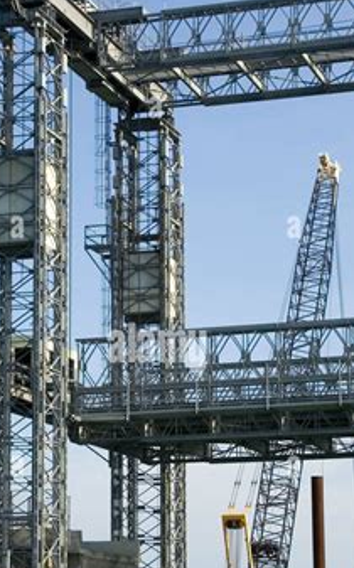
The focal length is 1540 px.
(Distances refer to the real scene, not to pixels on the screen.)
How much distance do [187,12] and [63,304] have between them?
1382cm

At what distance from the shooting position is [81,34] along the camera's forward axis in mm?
67110

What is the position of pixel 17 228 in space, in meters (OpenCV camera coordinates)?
(-6.38, -2.22, 61.79)

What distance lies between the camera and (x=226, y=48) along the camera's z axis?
65.3 m

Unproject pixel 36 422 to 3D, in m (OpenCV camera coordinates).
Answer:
(-5.56, 5.45, 60.45)

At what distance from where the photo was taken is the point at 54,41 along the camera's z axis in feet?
212

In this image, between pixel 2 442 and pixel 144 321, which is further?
pixel 144 321

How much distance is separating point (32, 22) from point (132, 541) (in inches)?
923

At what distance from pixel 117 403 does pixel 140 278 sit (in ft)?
36.1

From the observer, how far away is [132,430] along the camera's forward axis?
6744 cm

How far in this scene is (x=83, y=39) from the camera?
222 ft

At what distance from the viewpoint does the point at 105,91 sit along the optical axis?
72321 millimetres

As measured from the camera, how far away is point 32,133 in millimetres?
62878

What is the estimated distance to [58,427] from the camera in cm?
6250

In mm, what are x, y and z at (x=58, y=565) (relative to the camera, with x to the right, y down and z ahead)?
(-4768, 11281, 61025)

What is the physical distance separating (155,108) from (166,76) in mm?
6581

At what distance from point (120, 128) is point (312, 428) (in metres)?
19.2

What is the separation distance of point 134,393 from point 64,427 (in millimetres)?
4135

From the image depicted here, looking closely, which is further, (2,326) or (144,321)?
(144,321)

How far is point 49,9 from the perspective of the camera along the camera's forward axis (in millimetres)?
63778
